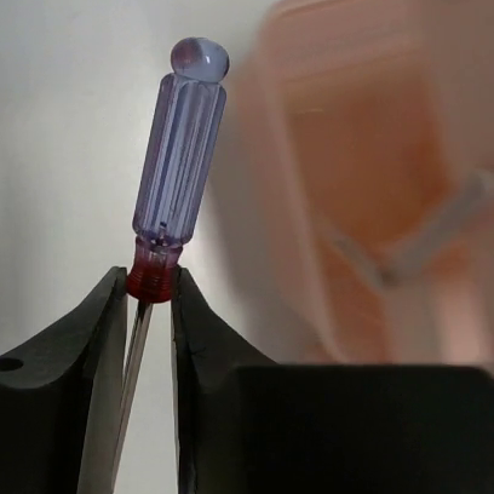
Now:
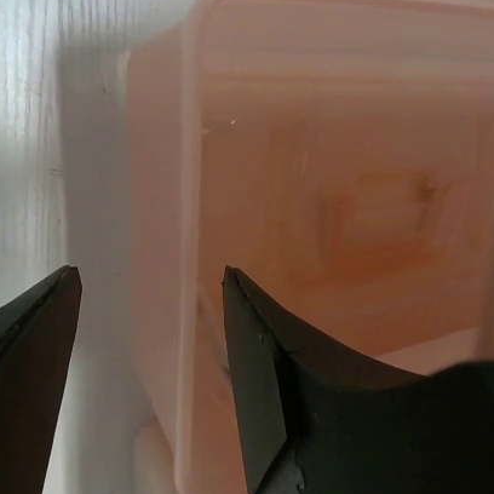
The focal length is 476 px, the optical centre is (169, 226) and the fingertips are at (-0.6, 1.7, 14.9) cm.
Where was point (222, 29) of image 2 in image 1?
[285, 45]
